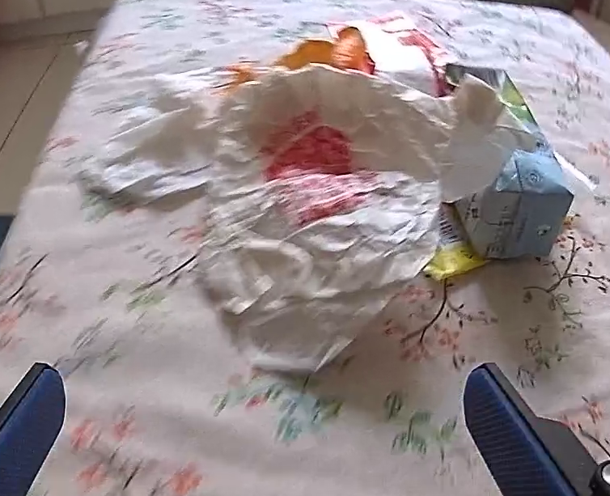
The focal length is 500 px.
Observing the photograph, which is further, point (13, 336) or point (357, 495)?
point (13, 336)

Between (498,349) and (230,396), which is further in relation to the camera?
(498,349)

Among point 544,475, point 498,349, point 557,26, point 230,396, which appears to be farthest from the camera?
point 557,26

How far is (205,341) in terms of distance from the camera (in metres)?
0.20

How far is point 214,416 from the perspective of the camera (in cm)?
18.3

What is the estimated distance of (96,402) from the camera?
181 millimetres

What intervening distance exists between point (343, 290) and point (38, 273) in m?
0.15

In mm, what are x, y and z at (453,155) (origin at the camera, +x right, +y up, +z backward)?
(68, 41, -217)

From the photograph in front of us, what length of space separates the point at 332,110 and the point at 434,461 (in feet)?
0.55

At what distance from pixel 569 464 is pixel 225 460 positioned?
130 mm

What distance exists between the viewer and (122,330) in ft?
0.67

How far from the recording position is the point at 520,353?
0.21m

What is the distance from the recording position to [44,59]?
1149 mm

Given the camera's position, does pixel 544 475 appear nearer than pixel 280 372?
Yes

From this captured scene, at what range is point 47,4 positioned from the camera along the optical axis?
3.735 feet

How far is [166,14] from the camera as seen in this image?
39.6cm

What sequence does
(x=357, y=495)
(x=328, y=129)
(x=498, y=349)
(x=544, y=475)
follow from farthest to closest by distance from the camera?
(x=328, y=129) → (x=498, y=349) → (x=357, y=495) → (x=544, y=475)

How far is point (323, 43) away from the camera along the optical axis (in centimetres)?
32.1

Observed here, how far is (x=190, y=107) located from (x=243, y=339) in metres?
0.14

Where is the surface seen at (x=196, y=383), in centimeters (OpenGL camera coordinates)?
(-4.3, -5.5, -19.2)

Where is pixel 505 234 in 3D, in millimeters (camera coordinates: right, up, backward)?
(96, 6, -226)

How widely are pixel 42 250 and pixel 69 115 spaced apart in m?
0.12

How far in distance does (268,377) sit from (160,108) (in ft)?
0.57
